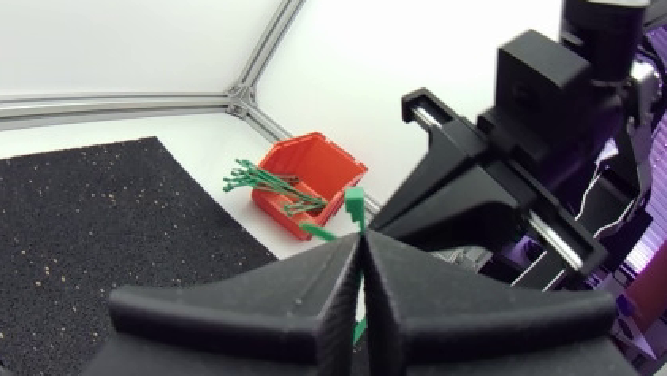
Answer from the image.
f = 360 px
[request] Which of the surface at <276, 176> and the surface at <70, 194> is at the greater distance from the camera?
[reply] The surface at <276, 176>
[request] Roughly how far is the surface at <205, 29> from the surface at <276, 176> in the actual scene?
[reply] 36.9 cm
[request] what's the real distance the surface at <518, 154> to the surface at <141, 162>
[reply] 55.5 cm
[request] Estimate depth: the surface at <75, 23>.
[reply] 42.5 cm
